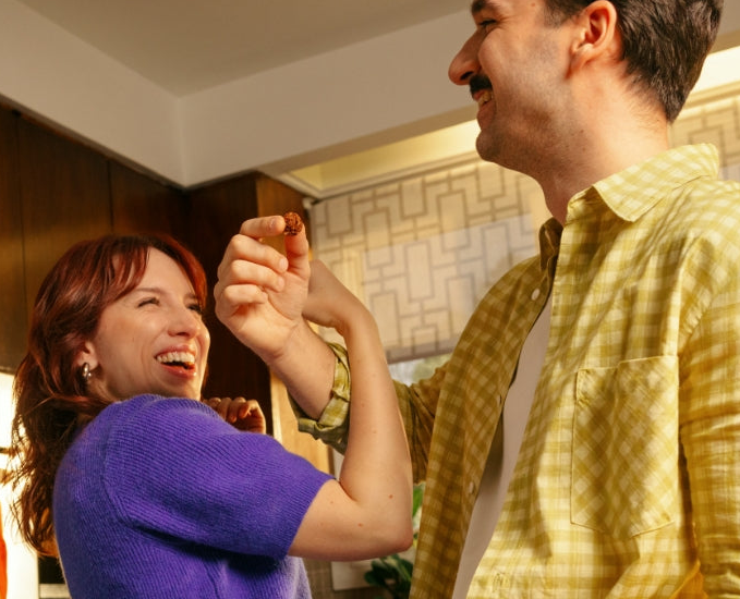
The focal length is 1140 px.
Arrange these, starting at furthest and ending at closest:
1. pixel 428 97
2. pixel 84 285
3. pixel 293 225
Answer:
pixel 428 97
pixel 84 285
pixel 293 225

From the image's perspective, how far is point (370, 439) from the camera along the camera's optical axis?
144 cm

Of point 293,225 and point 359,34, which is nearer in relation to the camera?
point 293,225

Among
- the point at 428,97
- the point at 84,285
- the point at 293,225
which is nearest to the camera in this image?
the point at 293,225

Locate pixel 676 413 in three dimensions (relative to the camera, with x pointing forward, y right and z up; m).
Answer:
(1.06, 0.29, -0.11)

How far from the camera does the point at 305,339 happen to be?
1.52 metres

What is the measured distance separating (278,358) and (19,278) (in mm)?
2331

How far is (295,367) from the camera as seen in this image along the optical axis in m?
1.52

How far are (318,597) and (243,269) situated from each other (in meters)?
3.44

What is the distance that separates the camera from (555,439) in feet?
3.72

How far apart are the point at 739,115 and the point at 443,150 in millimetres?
1197

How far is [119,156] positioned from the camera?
13.8 feet

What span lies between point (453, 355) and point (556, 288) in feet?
1.12

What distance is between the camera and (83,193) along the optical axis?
4017 millimetres

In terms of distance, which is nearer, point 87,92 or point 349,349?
point 349,349

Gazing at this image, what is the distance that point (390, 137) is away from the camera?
13.8 ft

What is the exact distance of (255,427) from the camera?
1867 mm

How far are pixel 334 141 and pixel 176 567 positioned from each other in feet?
9.86

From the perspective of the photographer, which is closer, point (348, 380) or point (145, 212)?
point (348, 380)

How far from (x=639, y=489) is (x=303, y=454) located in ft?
11.2

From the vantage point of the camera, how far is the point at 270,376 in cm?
422

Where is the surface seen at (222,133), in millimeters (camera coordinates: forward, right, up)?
(4501, -581, 656)

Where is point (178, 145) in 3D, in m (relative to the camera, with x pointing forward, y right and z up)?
(4.58, -0.77, 0.62)
